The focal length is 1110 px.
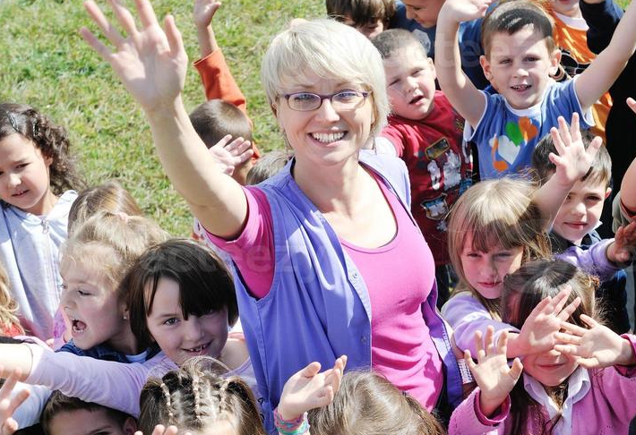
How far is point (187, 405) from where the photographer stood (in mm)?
2976

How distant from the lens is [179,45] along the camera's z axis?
9.13 feet

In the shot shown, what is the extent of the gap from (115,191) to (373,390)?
77.0 inches

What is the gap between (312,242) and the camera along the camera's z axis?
10.3 feet

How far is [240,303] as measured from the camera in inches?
126

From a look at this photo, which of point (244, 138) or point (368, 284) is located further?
point (244, 138)

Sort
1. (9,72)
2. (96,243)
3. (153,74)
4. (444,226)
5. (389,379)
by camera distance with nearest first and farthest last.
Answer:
(153,74) < (389,379) < (96,243) < (444,226) < (9,72)

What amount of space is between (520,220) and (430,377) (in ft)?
2.41

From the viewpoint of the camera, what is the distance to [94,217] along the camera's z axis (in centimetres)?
409

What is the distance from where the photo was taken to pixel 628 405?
3.31 metres

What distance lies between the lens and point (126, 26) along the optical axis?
9.10 ft

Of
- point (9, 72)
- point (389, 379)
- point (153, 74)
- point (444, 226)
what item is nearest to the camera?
point (153, 74)

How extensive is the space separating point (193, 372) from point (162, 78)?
839mm

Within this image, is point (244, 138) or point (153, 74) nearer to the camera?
point (153, 74)

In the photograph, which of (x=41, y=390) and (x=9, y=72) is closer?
(x=41, y=390)

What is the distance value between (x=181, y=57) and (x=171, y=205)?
4347 millimetres

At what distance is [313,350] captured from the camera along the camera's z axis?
318cm

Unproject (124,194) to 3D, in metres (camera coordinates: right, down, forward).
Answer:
(-0.81, -0.09, 4.66)

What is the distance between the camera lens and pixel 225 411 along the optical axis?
2.99m

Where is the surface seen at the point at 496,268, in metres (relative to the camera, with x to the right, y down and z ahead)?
(0.62, 0.18, 3.82)

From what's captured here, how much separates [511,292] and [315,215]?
0.77 meters

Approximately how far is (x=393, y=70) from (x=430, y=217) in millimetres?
657

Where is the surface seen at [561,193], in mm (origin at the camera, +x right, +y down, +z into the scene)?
(875, -85, 3988)
